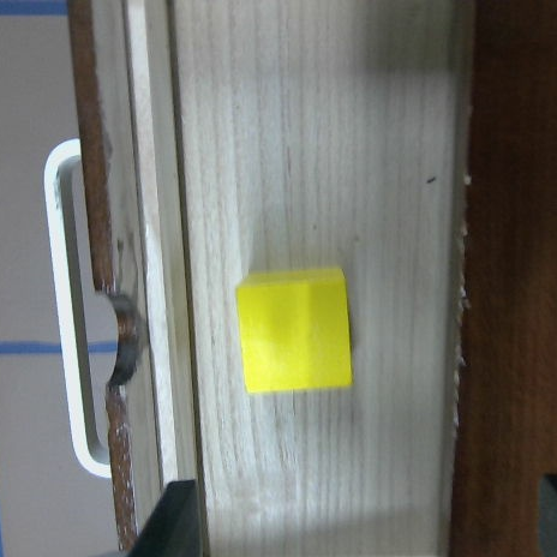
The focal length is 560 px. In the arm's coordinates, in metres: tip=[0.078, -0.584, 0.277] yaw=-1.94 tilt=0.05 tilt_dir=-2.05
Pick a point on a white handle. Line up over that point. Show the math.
White handle: at (93, 455)
Going straight down, the gripper lands at: (340, 392)
Offset right in the image ~ -0.123 m
Offset up in the image ~ -0.036 m
Image right, in the arm's axes = (cos(yaw), sin(yaw)) = (cos(-1.94), sin(-1.94)) = (-0.361, -0.933)
Image up, in the arm's axes = (-sin(yaw), cos(yaw)) = (0.933, -0.361)
Move = offset right * image right + offset up * image up = -0.123 * (-0.361, -0.933) + (-0.036) * (0.933, -0.361) = (0.011, 0.128) m
New position = tip + move = (0.078, -0.584) + (0.011, 0.128) = (0.089, -0.456) m
Distance to move = sqrt(0.011**2 + 0.128**2) = 0.128 m
Already lined up (within 0.02 m)? 0.128 >= 0.02, so no
